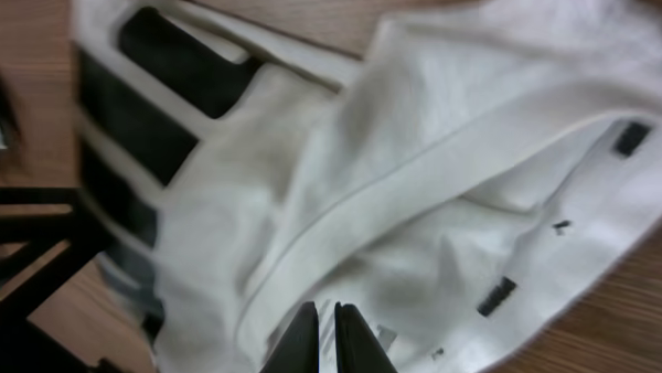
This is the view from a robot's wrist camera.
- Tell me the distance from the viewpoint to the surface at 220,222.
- 0.125 m or so.
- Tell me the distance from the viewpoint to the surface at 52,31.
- 0.226 m or so.
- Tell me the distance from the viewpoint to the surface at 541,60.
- 0.097 m or so.
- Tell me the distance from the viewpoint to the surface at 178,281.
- 0.145 m or so.
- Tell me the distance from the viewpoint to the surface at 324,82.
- 0.133 m or so.
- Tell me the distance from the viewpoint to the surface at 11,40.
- 0.257 m or so.
